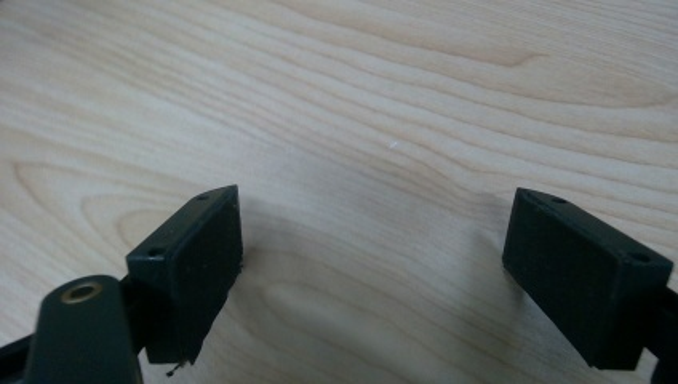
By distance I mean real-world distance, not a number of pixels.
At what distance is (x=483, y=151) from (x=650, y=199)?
5.3 cm

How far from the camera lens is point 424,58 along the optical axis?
0.14 meters

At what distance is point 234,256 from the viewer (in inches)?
3.75

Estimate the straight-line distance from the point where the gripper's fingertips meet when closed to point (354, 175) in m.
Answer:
0.01

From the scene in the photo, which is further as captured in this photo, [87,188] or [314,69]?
[314,69]

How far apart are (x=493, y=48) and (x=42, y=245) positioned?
176mm

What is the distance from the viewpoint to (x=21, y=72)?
13.9 centimetres

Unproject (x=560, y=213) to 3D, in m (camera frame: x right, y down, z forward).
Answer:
(0.047, 0.005, 0.073)

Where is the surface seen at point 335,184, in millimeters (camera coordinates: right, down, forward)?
(-1, -2, 114)

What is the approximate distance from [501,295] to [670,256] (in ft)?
0.18

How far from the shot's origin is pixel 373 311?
0.10m

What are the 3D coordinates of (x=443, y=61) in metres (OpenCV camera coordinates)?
(0.042, -0.052, 0.139)

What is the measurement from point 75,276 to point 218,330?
47 mm

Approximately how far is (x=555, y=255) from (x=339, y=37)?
4.57 inches

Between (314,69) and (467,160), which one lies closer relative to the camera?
(467,160)

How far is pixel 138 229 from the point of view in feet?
0.35

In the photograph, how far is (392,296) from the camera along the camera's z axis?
0.10m

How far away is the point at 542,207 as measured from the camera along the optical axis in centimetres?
7.7

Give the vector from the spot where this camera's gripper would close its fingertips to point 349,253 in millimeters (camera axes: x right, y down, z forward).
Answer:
(-6, 12, -9)

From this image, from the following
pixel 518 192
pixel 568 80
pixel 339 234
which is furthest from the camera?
pixel 568 80

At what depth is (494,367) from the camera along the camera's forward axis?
9.0 centimetres

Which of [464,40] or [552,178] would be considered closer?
[552,178]

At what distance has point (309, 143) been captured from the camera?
0.399ft

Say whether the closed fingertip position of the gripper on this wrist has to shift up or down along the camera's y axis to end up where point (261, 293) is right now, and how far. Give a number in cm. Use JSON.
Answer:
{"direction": "down", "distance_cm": 2.3}

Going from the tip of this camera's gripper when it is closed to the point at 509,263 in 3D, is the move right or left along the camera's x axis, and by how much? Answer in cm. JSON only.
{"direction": "right", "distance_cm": 4.0}

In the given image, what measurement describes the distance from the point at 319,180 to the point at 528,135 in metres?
0.08

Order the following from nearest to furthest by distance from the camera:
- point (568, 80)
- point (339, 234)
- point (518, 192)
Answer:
1. point (518, 192)
2. point (339, 234)
3. point (568, 80)
